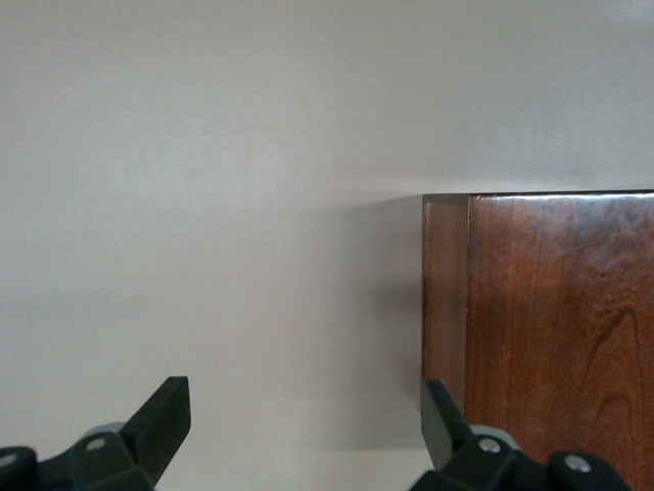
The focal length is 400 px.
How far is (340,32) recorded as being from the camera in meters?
0.559

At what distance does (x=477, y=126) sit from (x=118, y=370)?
672 millimetres

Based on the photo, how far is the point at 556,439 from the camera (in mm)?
406

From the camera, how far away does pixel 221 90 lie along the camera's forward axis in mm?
574

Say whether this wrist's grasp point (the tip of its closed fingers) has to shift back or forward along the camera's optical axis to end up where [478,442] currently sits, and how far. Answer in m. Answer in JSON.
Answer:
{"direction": "back", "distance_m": 0.056}

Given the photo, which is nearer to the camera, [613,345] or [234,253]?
[613,345]

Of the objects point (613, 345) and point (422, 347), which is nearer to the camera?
point (613, 345)

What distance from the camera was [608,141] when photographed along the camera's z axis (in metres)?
0.572

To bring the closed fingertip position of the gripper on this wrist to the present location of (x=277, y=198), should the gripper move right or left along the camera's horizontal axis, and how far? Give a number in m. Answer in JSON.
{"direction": "left", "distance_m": 0.068}

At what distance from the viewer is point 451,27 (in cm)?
55.5

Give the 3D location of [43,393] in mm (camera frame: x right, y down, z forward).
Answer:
(-468, 234, 640)

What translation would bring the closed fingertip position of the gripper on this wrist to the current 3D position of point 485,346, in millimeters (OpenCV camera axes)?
(166, 34, 231)

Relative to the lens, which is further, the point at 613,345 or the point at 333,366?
the point at 333,366

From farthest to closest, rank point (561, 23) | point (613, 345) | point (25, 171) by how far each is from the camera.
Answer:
point (25, 171), point (561, 23), point (613, 345)

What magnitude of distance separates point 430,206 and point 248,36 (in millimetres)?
354

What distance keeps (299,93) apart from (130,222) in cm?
32.1

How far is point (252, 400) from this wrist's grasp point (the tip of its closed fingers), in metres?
0.516

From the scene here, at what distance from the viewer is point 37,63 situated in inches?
22.64

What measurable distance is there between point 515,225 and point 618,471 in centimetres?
28.1

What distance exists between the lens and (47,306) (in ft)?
2.039

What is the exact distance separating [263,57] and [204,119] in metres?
0.122

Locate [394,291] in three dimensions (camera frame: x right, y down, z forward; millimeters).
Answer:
(99, 63, 606)

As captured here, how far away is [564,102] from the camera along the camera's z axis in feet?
1.856

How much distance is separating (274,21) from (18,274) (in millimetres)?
550

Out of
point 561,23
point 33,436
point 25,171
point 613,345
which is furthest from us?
point 33,436

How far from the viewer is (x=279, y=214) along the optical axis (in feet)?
1.952

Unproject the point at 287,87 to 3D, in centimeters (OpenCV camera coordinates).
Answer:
(-6.2, -23.5, 57.1)
